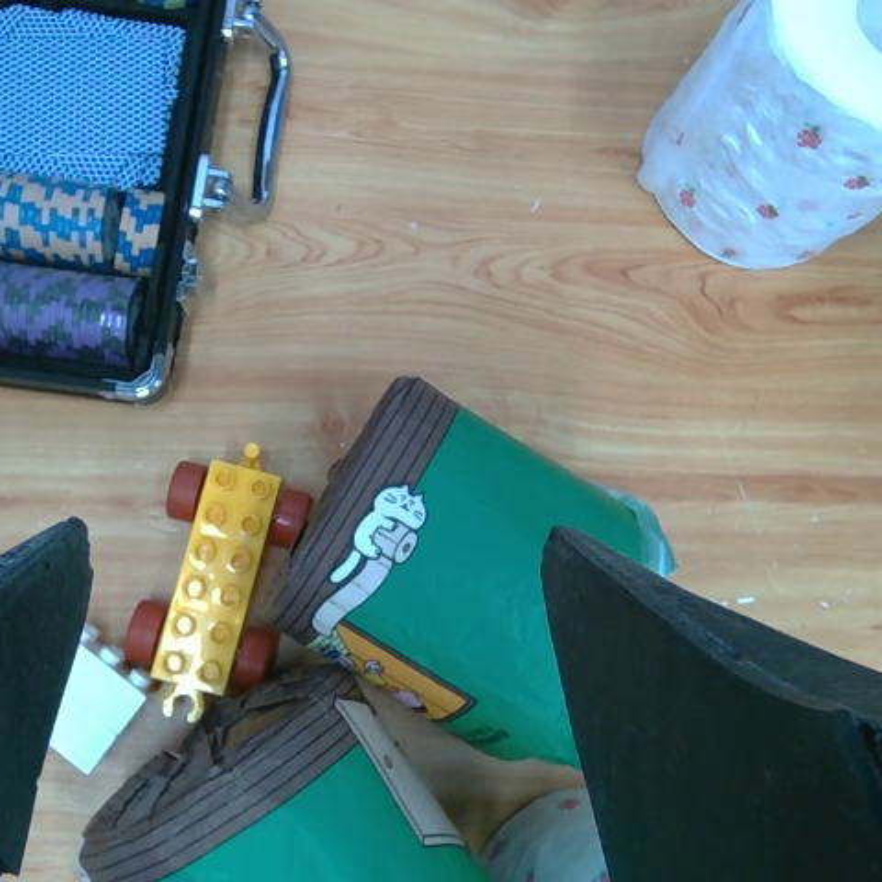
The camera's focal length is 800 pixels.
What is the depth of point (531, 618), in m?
0.272
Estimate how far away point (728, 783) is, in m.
0.086
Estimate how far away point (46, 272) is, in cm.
34.4
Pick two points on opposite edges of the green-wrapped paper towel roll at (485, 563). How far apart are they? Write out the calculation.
Real size ≈ 10.5 cm
Opposite edges: (407, 704), (544, 458)
Size in the image = √((544 - 407)² + (704 - 458)²) = 282 px
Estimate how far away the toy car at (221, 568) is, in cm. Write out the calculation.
Real size ≈ 11.1 cm
Opposite edges: (185, 697), (257, 446)
Size in the image = √((257 - 185)² + (697 - 446)²) = 261 px
Distance = focal length · real size / size in the image = 800 · 11.1 / 261 = 34.0 cm
